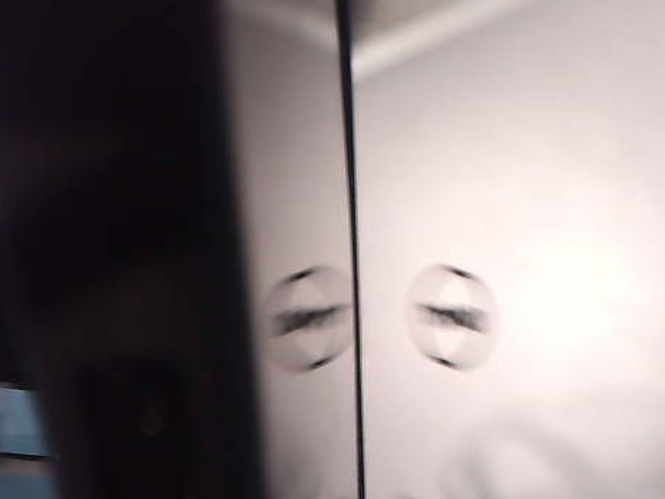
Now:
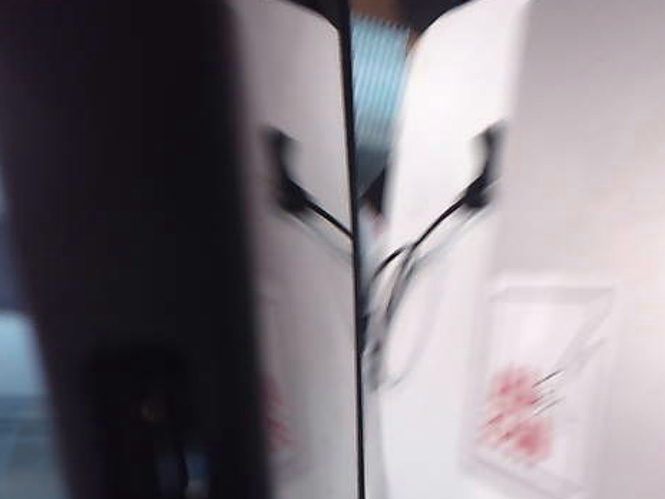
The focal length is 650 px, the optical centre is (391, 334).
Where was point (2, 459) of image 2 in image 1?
out of view
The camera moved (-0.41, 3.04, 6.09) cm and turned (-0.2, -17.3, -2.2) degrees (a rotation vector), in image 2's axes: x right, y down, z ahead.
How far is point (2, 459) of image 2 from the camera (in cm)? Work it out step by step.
Match in image 1: out of view, so can't triangulate
Depth by eye ≈ 243.1 cm
